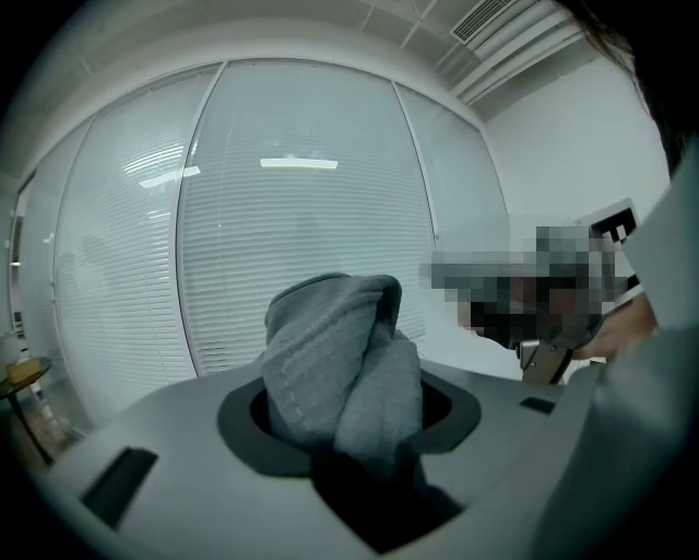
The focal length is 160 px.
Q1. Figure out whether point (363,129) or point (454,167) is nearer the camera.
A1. point (363,129)

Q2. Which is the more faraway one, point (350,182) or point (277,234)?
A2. point (350,182)

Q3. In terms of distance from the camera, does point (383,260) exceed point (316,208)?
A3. Yep.

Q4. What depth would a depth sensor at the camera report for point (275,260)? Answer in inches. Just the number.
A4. 20.5

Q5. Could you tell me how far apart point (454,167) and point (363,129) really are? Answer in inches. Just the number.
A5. 25.9

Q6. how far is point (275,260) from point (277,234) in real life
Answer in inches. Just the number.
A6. 3.5

